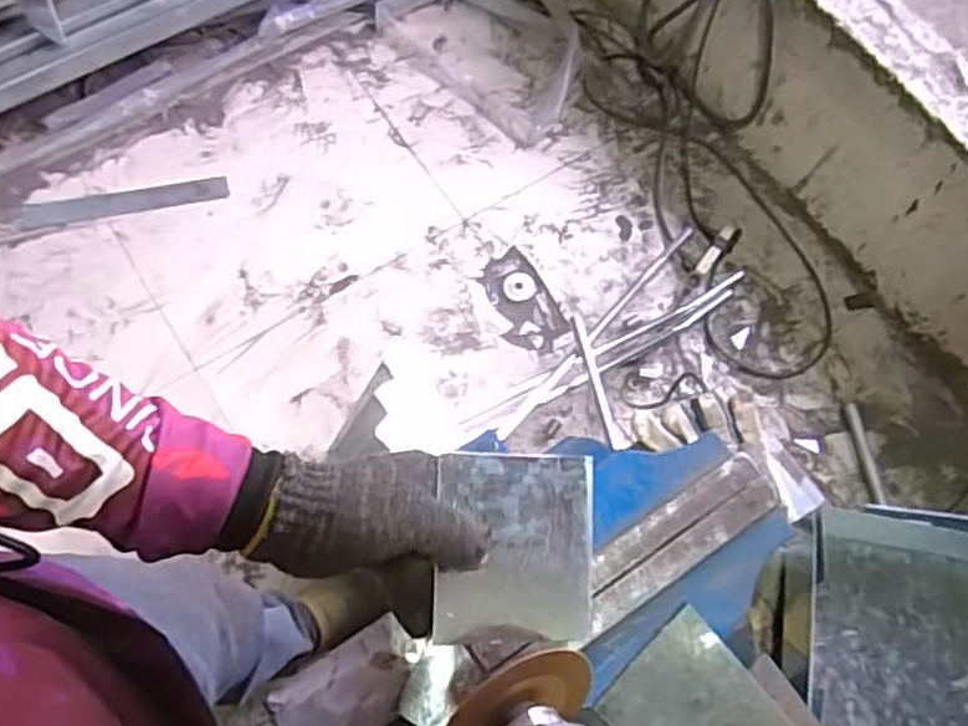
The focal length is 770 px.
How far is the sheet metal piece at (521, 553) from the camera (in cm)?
46.2
